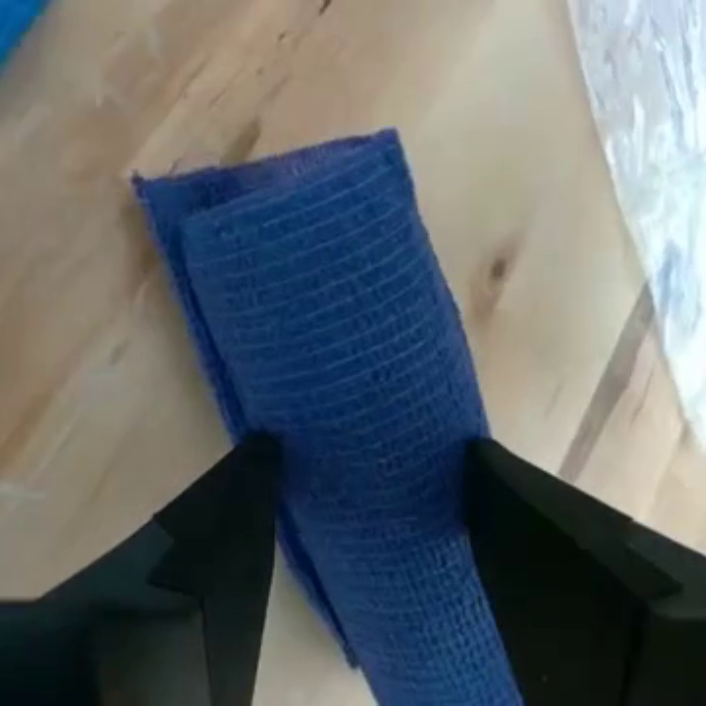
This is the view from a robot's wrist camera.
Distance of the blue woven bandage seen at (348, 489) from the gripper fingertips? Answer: approximately 0.6 centimeters
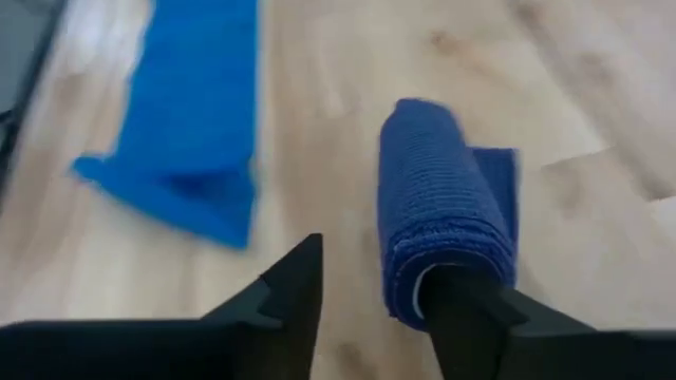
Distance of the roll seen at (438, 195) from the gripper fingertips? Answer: approximately 3.0 centimeters
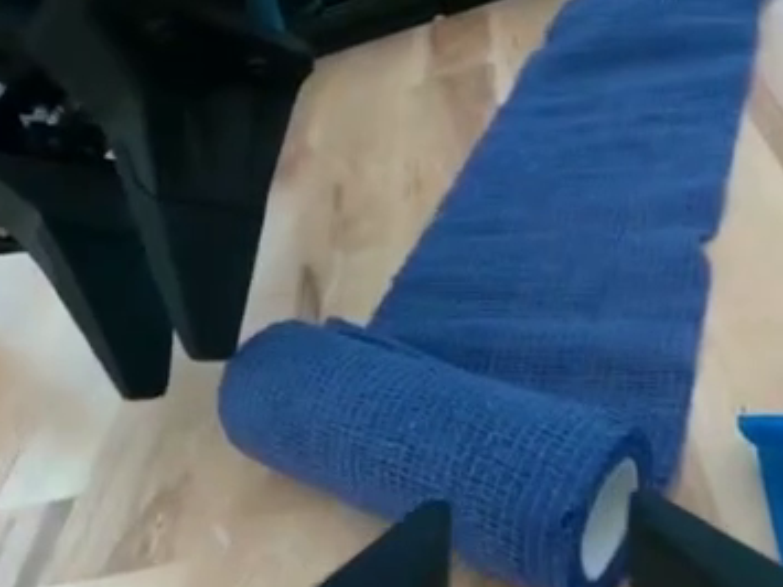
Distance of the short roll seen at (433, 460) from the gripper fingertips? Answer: approximately 3.6 centimeters
